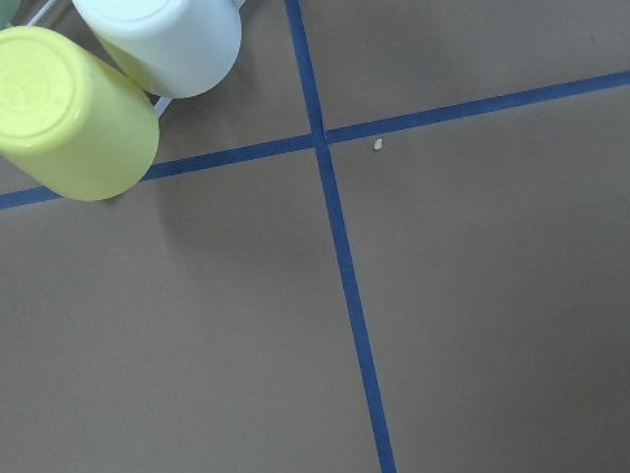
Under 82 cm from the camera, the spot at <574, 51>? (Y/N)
Y

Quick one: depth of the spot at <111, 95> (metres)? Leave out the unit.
0.289

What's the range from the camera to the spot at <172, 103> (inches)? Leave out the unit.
16.9

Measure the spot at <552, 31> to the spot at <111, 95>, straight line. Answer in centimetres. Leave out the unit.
30.8

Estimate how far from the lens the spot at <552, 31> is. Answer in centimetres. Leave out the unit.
42.5

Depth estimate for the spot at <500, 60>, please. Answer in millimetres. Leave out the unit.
425

